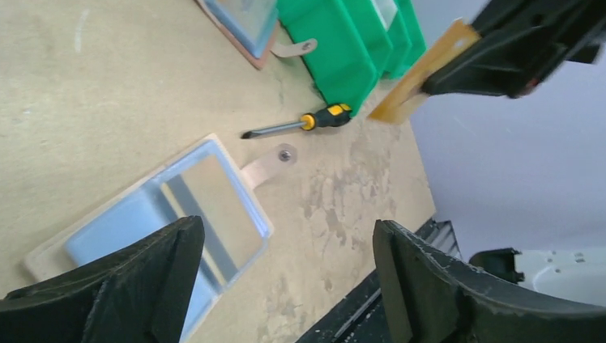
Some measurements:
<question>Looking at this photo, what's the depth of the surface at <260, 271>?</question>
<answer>Looks like 300mm.</answer>
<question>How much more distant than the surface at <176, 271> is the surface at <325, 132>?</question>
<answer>Estimated 328mm.</answer>
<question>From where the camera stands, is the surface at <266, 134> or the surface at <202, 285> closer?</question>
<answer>The surface at <202, 285> sits closer.</answer>
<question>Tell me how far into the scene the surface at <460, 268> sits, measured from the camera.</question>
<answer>91mm, roughly.</answer>
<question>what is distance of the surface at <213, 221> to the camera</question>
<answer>Roughly 257mm.</answer>
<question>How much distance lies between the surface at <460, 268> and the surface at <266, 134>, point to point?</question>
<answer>Around 277mm.</answer>
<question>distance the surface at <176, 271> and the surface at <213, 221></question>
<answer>142mm</answer>
